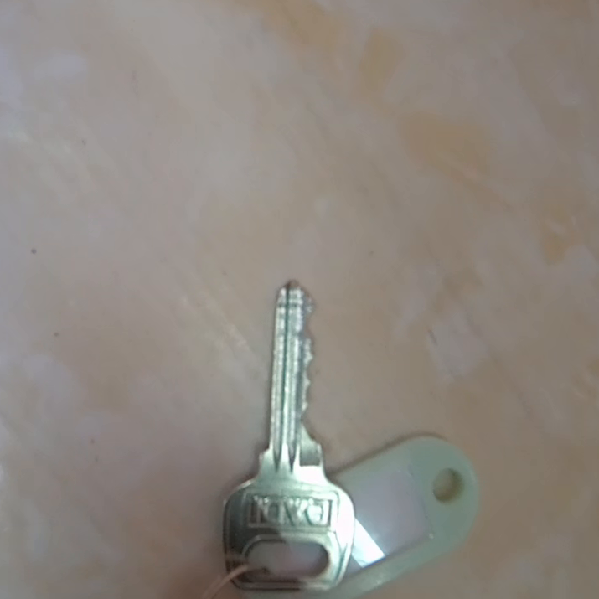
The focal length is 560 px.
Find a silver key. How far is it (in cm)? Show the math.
Pixel: (286, 507)
Opposite edges: (289, 283), (289, 589)
Size in pixels = 589 - 283 = 306 px
Actual size ≈ 5.5 cm
Distance = focal length · actual size / size in pixels = 560 · 5.5 / 306 = 10.1 cm
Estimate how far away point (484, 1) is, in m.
0.100
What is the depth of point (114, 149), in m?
0.093
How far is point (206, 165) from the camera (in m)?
0.096
